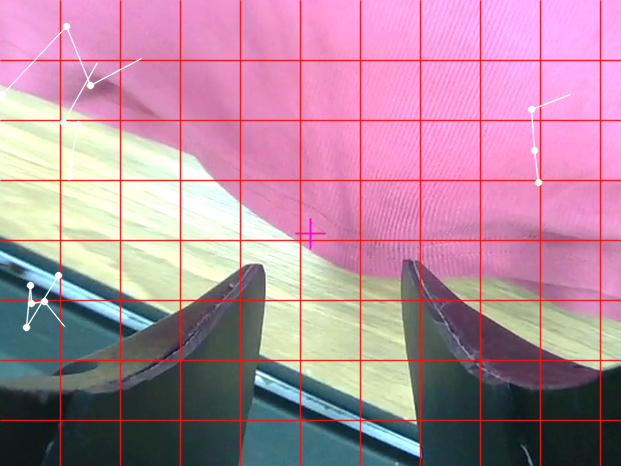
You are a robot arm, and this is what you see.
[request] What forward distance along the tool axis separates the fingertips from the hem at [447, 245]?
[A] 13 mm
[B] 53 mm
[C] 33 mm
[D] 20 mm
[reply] C
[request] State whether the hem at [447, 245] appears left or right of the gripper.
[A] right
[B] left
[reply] A
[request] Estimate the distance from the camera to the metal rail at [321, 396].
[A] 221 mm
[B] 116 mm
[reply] A
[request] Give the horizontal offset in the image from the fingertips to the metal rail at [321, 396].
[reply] Left: 7 mm
